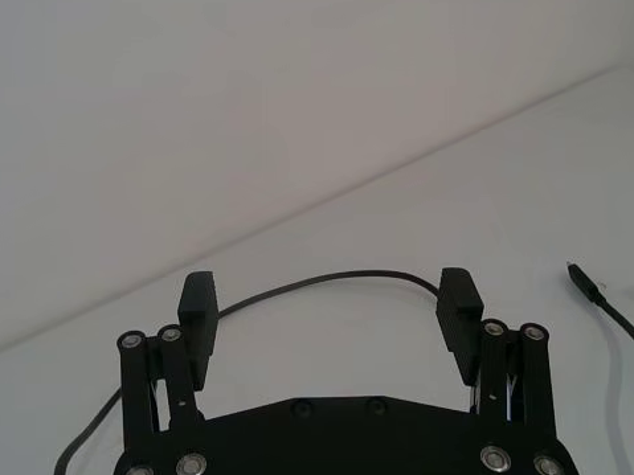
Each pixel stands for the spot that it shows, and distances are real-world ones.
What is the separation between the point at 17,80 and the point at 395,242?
304mm

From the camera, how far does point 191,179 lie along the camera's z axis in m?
0.46

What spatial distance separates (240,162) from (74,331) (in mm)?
205

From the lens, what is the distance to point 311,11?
18.39 inches

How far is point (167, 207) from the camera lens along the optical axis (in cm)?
46.0

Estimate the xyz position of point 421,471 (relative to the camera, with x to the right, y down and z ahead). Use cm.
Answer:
(1.9, 4.4, 9.7)

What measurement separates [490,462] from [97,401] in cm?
33.1

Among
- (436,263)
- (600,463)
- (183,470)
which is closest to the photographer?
(183,470)

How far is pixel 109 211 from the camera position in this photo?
43.2 centimetres

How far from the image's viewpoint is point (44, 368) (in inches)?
15.75

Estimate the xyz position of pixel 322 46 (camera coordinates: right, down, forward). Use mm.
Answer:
(5, -178, 486)

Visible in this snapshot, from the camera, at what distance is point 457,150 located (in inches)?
22.31

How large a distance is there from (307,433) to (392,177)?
43.9 centimetres

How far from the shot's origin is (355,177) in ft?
1.85

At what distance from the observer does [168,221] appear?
1.523ft

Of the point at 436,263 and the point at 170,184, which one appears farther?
the point at 170,184

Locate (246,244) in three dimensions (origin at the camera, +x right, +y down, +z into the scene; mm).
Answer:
(-62, 6, 457)

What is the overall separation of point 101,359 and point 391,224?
25.7cm

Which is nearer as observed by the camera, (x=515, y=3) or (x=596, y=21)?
(x=515, y=3)

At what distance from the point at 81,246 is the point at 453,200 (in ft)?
1.06

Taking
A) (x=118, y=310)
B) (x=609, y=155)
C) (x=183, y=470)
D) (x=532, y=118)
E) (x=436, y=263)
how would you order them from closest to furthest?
(x=183, y=470) → (x=436, y=263) → (x=118, y=310) → (x=609, y=155) → (x=532, y=118)

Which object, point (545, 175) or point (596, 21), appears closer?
point (545, 175)

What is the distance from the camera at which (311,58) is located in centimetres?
48.5
